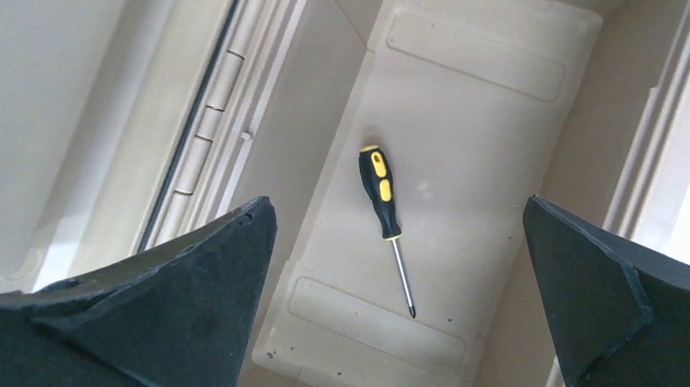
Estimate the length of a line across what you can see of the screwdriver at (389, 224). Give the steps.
Physical span ≈ 15.5 cm
Edges: (367, 145), (415, 311)
Span in pixels = √((415 - 367)² + (311 - 145)²) = 173 px
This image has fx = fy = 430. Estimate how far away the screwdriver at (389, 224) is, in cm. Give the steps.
Distance = focal length · physical span / span in pixels = 430 · 15.5 / 173 = 38.5 cm
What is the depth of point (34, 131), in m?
0.164
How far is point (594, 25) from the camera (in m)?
0.383
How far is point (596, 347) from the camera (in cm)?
9.6
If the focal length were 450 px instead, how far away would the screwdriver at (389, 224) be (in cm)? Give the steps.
Distance = focal length · physical span / span in pixels = 450 · 15.5 / 173 = 40.3 cm
